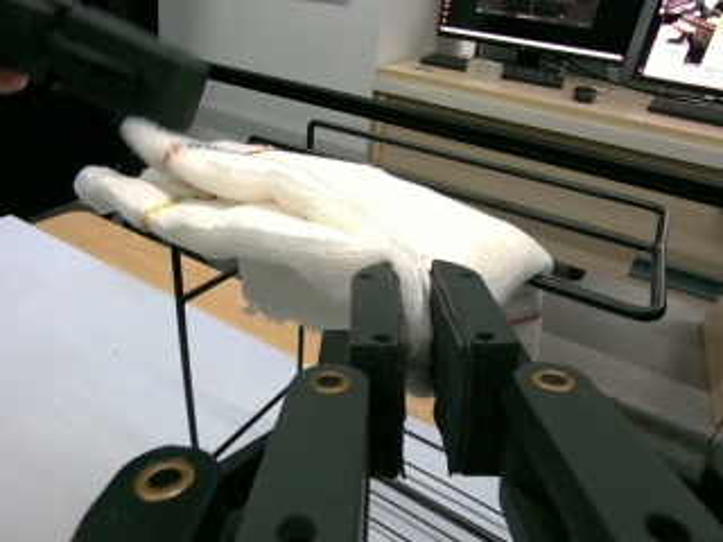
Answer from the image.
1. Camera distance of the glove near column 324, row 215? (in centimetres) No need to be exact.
Close to 14cm.
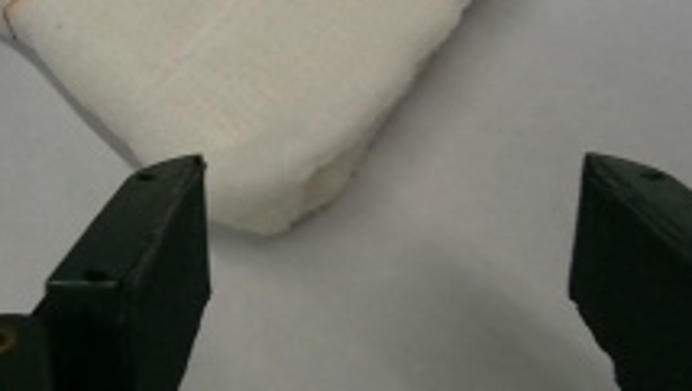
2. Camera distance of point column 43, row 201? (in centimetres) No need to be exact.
Close to 17cm.
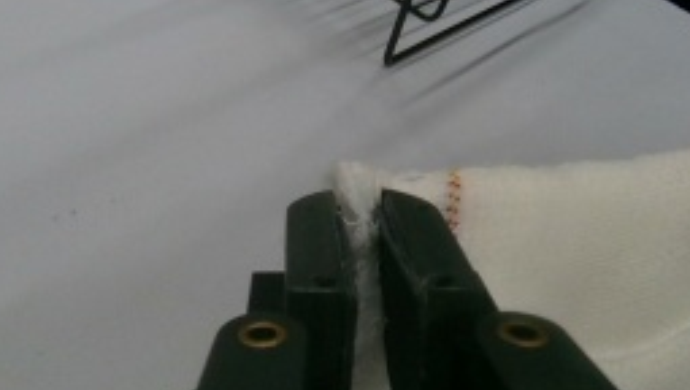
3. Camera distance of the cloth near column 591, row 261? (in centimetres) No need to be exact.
Close to 12cm.
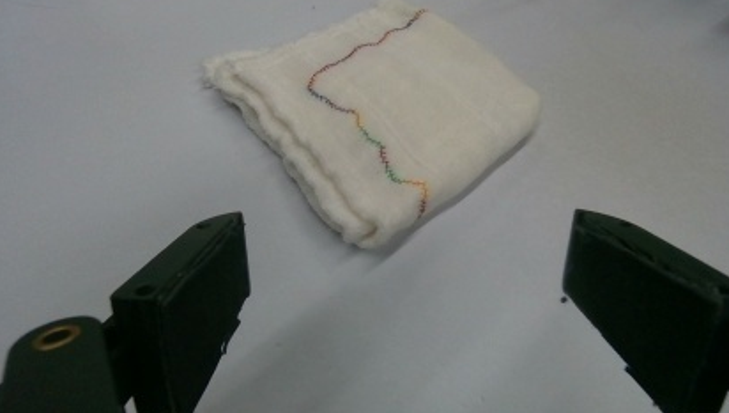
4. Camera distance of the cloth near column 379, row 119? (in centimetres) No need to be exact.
Close to 19cm.
